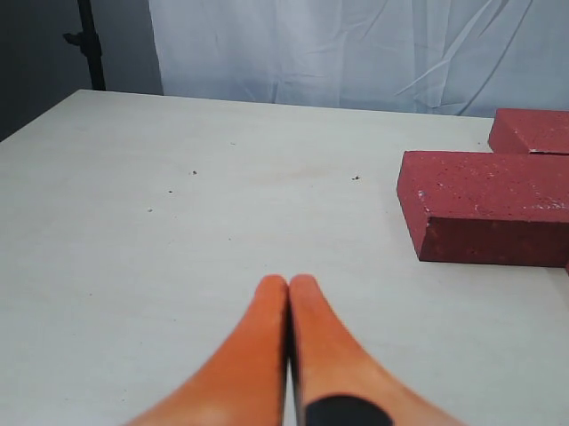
[request] In this picture, how far from the camera is the spot at pixel (430, 214)? In mm, please.
[reply] 365 millimetres
[request] I need to know: is the spot at pixel (143, 84) over 450 millimetres from the camera?
[reply] Yes
[request] I'd like to know which is nearer the camera: the spot at pixel (114, 23) or the spot at pixel (339, 407).
[reply] The spot at pixel (339, 407)
[request] What distance separates the spot at pixel (163, 354) from the camera? In mm, please.
[reply] 304 millimetres
[request] How far from the camera would you say the spot at pixel (102, 339) is? In mm, please.
[reply] 314 millimetres
